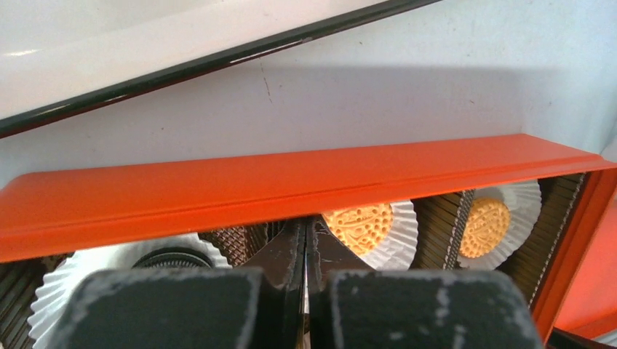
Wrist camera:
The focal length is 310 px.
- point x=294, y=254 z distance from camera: 0.09 m.
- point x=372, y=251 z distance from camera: 0.19 m.
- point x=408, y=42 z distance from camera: 0.16 m.
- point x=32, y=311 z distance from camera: 0.13 m.
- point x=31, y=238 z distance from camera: 0.09 m.
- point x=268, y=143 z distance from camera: 0.16 m.
